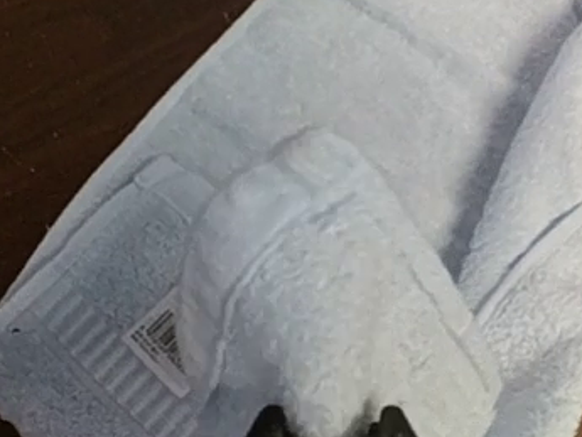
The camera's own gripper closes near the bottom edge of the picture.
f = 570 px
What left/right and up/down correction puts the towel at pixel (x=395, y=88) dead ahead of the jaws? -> 1.1 inches right, 0.2 inches up
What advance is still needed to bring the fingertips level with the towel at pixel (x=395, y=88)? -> 6.6 inches
